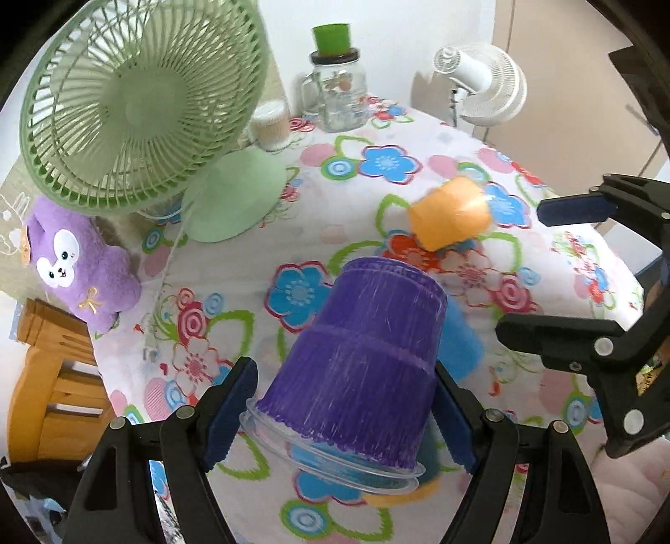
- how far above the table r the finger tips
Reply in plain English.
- The tool tip's height over the table is 0.110 m.
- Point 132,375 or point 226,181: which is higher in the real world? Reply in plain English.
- Of point 132,375 and point 226,181, point 226,181 is higher.
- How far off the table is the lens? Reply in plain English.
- The camera is 0.243 m above the table.
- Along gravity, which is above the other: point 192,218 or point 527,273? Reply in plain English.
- Of point 192,218 and point 527,273, point 192,218 is higher.
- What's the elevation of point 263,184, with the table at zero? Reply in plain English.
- Point 263,184 is 0.017 m above the table.
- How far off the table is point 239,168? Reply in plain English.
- Point 239,168 is 0.024 m above the table.
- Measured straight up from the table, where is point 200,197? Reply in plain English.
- Measured up from the table, point 200,197 is at 0.028 m.
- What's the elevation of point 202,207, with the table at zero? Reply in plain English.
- Relative to the table, the height of point 202,207 is 0.024 m.
